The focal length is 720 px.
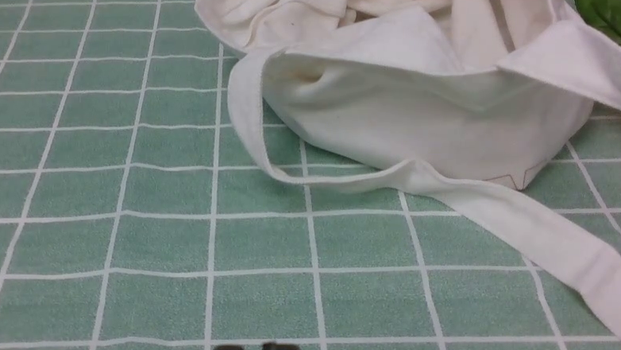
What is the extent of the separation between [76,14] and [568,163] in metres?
0.333

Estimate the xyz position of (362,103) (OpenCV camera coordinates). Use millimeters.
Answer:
(24, -33, 337)

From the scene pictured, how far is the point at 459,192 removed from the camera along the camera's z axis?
0.352 metres

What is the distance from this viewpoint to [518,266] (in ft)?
1.076

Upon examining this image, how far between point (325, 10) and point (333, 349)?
220 mm

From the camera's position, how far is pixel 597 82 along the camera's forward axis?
272mm

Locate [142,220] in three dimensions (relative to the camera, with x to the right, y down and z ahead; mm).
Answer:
(-81, 22, 339)

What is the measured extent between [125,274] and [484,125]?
0.575 ft

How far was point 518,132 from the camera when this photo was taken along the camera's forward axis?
343 millimetres

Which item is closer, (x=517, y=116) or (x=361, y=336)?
(x=361, y=336)

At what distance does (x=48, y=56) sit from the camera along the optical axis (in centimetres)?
45.3

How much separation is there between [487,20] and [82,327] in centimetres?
28.4

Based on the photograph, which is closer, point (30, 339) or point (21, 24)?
point (30, 339)

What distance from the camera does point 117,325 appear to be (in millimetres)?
290

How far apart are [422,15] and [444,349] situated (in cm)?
13.9

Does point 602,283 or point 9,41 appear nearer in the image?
point 602,283

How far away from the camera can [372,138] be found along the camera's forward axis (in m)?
0.353

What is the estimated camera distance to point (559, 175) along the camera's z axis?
1.243 ft

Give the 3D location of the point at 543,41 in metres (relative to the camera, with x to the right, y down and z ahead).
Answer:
(0.086, -0.049, 0.282)

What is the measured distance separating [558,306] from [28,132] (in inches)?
11.17

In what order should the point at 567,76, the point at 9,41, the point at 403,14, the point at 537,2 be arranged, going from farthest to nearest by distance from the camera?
the point at 9,41 → the point at 537,2 → the point at 403,14 → the point at 567,76

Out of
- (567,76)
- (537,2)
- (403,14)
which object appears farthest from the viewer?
(537,2)

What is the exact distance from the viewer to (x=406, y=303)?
309mm
